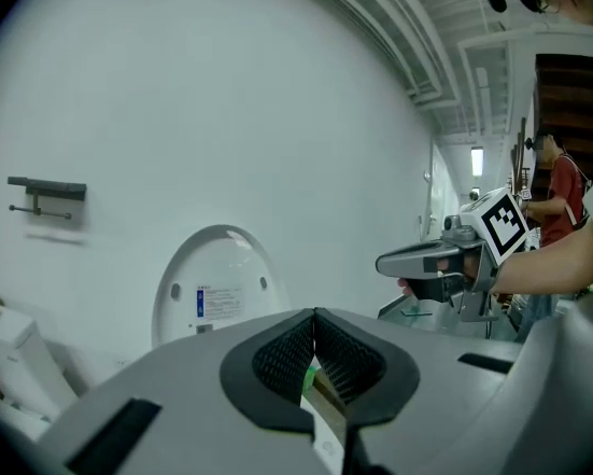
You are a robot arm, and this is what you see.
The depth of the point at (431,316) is 47.8 inches.
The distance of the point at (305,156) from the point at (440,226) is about 107.6 inches.
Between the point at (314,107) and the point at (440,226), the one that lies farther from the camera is the point at (440,226).
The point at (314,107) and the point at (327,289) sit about 36.8 inches from each other.
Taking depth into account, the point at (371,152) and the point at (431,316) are 63.6 inches apart.
